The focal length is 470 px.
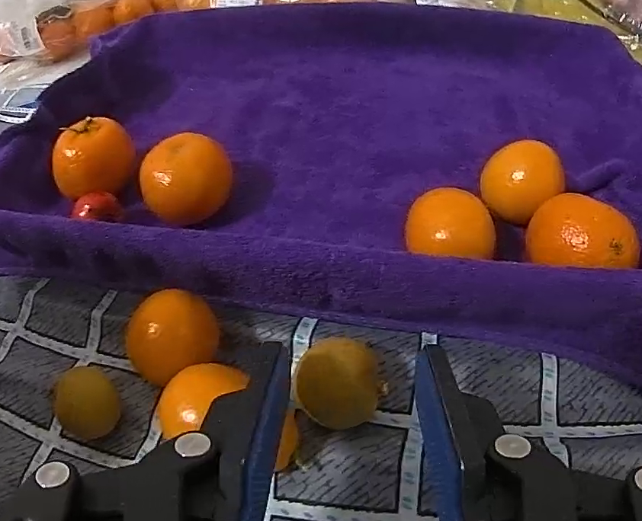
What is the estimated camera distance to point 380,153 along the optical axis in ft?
0.707

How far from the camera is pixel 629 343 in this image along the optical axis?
127 mm

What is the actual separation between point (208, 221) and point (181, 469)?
13.9 cm

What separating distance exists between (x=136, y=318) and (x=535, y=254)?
0.134 metres

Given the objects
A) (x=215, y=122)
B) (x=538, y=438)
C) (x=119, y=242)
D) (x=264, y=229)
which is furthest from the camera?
(x=215, y=122)

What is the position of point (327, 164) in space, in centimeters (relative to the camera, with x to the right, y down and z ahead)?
(0.3, -4.4, 21.4)

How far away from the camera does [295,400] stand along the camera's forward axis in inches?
5.67

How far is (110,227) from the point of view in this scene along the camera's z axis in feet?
0.521

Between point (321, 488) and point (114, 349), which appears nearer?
point (321, 488)

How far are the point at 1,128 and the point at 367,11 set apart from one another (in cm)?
28.2

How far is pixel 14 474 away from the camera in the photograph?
0.131 metres

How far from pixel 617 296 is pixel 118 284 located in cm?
17.8

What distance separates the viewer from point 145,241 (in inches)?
6.05

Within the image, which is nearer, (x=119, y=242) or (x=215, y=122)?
(x=119, y=242)

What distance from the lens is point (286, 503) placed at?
0.127 m

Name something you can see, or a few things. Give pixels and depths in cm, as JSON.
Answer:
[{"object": "checked blanket", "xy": [611, 452], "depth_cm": 11.2}, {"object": "yellowish fruit", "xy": [338, 383], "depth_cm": 13.1}, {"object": "small yellow-green fruit", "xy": [86, 402], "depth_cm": 13.6}, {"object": "small red fruit", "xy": [97, 208], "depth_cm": 18.4}, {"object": "purple towel", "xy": [344, 86], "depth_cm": 25.9}, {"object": "orange", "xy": [195, 394], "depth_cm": 12.6}]

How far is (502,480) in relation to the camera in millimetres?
72

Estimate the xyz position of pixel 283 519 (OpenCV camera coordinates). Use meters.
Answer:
(-0.012, 0.076, 0.123)
